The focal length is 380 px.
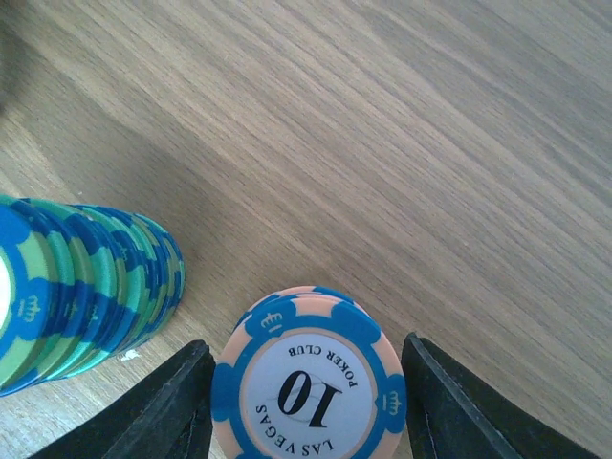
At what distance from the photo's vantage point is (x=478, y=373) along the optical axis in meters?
0.11

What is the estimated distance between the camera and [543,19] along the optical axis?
12.5cm

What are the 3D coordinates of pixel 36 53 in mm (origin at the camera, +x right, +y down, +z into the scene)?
(-90, -59, 123)

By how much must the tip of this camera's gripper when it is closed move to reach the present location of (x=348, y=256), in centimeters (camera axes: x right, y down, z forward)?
(1.2, -2.5, 1.7)

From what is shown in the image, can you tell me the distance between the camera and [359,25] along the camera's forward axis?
125 mm

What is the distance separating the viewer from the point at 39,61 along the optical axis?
12.2 centimetres

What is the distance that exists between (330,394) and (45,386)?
87mm

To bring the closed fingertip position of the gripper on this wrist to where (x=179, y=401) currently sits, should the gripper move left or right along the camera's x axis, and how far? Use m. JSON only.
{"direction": "left", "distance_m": 0.025}

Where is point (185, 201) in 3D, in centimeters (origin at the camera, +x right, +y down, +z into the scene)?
(-3.8, -0.9, 11.5)

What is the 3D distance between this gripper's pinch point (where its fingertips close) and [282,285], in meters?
0.03

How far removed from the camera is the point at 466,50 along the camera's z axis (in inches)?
4.86

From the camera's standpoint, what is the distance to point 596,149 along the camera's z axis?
11.9 centimetres

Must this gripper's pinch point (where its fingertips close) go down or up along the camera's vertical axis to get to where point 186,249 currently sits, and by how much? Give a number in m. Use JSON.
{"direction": "up", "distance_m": 0.027}

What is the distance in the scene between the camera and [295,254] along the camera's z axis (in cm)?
11.3

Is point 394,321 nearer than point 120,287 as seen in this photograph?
No

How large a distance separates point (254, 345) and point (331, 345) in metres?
0.02

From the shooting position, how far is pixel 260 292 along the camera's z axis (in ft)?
0.37

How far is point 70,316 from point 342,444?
60mm

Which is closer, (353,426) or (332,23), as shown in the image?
(353,426)

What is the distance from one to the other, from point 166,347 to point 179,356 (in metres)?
0.03

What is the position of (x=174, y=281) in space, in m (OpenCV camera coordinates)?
(-0.037, 0.014, 0.103)

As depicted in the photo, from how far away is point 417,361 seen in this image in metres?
0.08

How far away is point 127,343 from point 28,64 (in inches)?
3.95

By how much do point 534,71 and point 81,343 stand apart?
15.0cm

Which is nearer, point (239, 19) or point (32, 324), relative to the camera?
point (32, 324)
